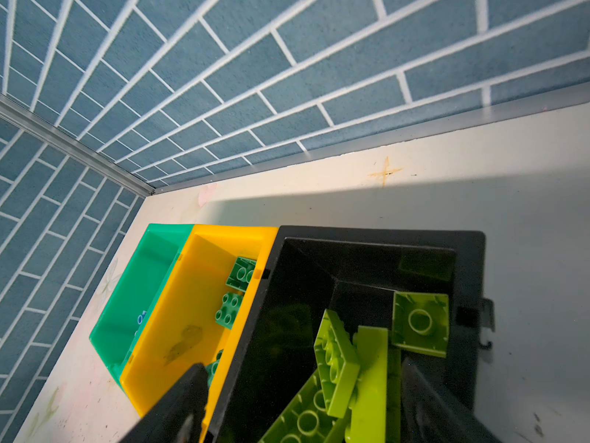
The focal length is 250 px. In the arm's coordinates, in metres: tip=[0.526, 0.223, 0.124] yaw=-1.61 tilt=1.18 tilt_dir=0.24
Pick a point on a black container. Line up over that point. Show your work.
Black container: at (342, 270)
Where the gripper would land: (365, 391)
Offset right in the image ≈ -0.007 m
Offset up in the image ≈ 0.076 m
Image right, in the arm's axes = (cos(yaw), sin(yaw)) = (cos(-1.61), sin(-1.61)) = (-0.039, -0.999)
Image up, in the arm's axes = (-sin(yaw), cos(yaw)) = (0.999, -0.039)
Move = offset right × image right + offset up × image up = -0.007 × (-0.039, -0.999) + 0.076 × (0.999, -0.039) = (0.076, 0.004) m
Goal = tip + move = (0.526, 0.223) + (0.076, 0.004) = (0.602, 0.227) m
Length of the move = √(0.076² + 0.004²) = 0.076 m
Lined up before the move (within 0.02 m)? 0.076 ≥ 0.02, so no
